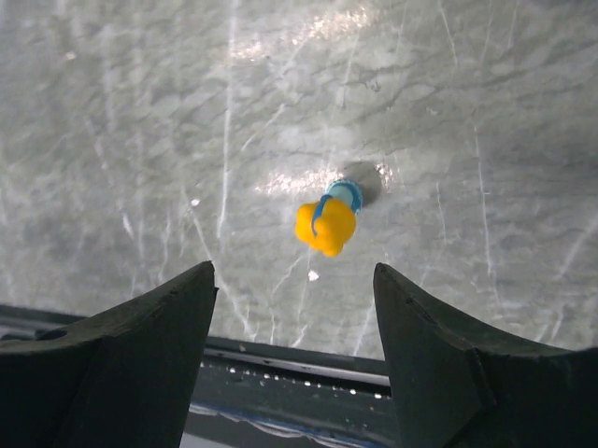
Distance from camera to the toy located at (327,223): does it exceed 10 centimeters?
Yes.
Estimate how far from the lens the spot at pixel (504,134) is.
Roughly 18.5 centimeters.
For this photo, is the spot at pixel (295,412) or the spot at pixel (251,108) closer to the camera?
The spot at pixel (251,108).
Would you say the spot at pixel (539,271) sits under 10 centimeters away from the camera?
No.
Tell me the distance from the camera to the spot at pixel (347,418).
Roughly 31.8 centimeters.
